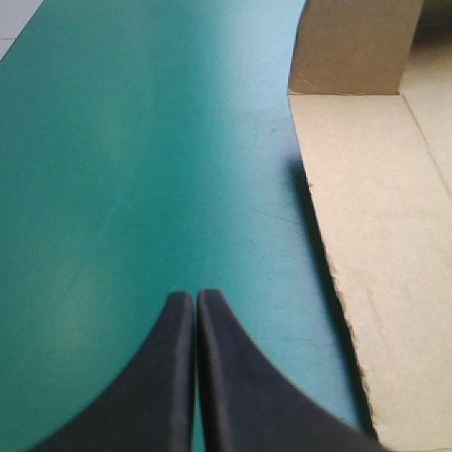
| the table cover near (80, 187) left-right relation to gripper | Left |
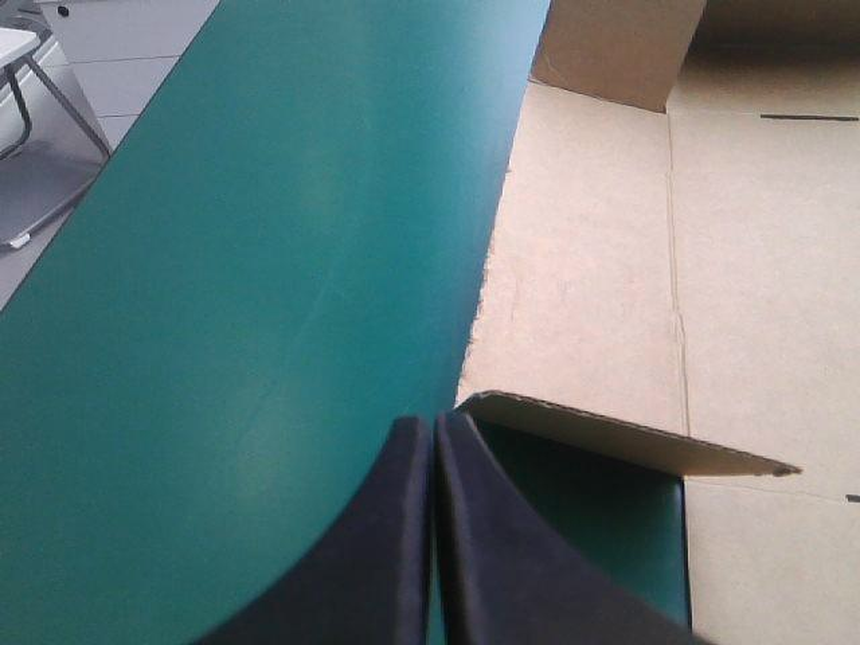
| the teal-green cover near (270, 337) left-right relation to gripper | Left |
